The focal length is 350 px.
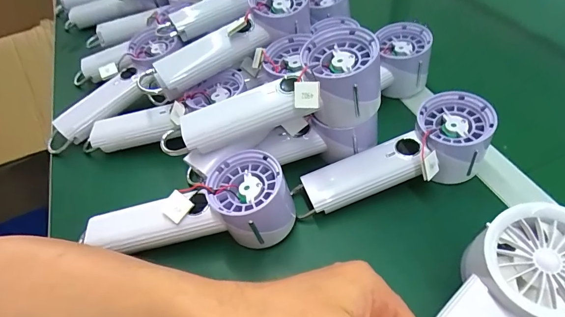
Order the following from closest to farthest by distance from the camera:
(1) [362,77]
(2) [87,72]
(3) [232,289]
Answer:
(3) [232,289]
(1) [362,77]
(2) [87,72]

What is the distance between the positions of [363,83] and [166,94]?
22.0cm

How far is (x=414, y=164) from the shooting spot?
12.02 inches

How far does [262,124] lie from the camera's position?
29.2 centimetres

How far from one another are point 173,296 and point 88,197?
0.281 metres

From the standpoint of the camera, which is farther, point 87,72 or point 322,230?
point 87,72

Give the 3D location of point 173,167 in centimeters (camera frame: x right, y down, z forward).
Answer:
(-12.2, 1.0, 39.3)

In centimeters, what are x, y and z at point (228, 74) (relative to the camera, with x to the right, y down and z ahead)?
(-5.7, -8.9, 37.3)

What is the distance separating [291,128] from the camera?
0.322 metres

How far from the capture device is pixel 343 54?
29.3 cm

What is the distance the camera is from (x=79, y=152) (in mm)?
404

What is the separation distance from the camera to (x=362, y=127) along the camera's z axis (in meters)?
0.314

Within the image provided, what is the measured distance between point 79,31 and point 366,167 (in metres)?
0.512

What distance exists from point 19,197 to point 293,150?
0.697 m

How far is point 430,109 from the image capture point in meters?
0.325

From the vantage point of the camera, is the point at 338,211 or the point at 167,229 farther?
the point at 338,211

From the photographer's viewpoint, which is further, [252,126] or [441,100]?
[441,100]

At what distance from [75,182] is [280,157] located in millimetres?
256

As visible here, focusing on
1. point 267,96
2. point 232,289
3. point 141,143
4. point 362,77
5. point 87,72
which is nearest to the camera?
point 232,289

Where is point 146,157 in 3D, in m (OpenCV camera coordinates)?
(-0.152, -0.001, 0.392)

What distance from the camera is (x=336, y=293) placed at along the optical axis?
0.191 m

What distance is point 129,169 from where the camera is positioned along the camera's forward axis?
403 mm

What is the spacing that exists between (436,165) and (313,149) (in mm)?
110
